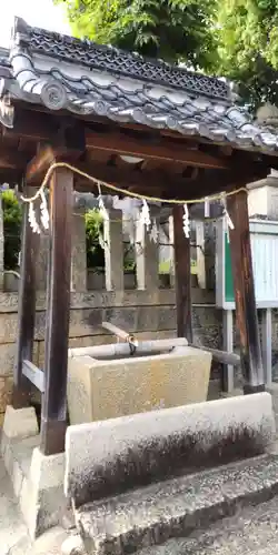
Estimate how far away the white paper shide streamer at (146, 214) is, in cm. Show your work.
Endpoints: (143, 198), (148, 231)
Real span ~ 25.6 cm
Span in the image = sqrt((148 - 143)**2 + (231 - 198)**2) = 33 px
Focal length ~ 390 px
Distance from the camera = focal length * real span / span in the image = 390 * 25.6 / 33 = 302.5 cm
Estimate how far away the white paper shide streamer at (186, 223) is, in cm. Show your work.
Endpoints: (185, 203), (187, 238)
Real span ~ 29.4 cm
Span in the image = sqrt((187 - 185)**2 + (238 - 203)**2) = 35 px
Distance from the camera = focal length * real span / span in the image = 390 * 29.4 / 35 = 327.6 cm
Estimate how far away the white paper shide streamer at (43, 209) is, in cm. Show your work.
Endpoints: (41, 191), (47, 230)
Real span ~ 28.5 cm
Span in the image = sqrt((47 - 41)**2 + (230 - 191)**2) = 39 px
Distance from the camera = focal length * real span / span in the image = 390 * 28.5 / 39 = 285.0 cm
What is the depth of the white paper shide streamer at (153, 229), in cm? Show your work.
Endpoints: (152, 217), (154, 243)
Real span ~ 30.1 cm
Span in the image = sqrt((154 - 152)**2 + (243 - 217)**2) = 26 px
Distance from the camera = focal length * real span / span in the image = 390 * 30.1 / 26 = 451.5 cm
